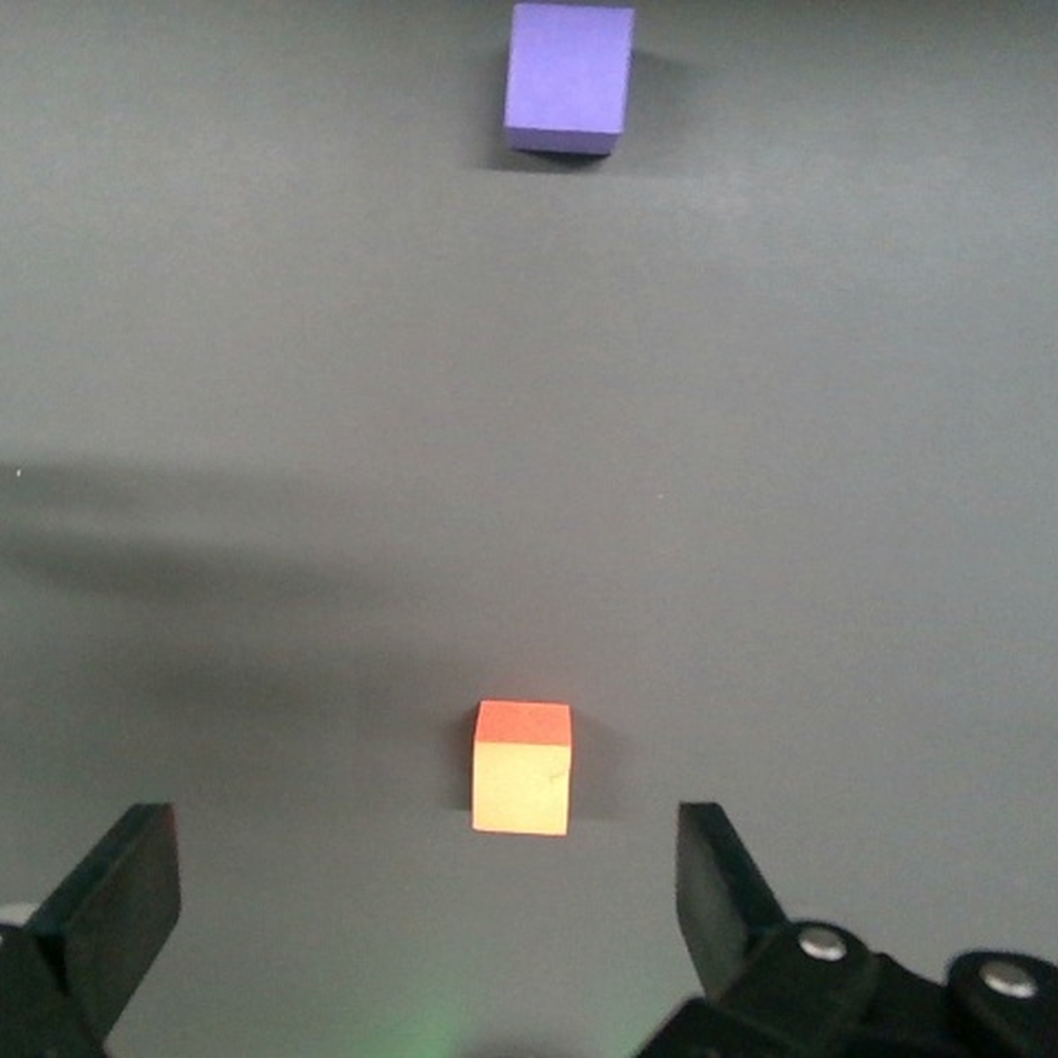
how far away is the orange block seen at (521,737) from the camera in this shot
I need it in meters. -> 0.546 meters.
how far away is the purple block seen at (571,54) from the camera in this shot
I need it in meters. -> 0.443 meters.
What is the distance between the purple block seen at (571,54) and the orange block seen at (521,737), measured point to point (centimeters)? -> 39.6 centimeters.
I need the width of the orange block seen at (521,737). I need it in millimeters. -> 60 millimeters.
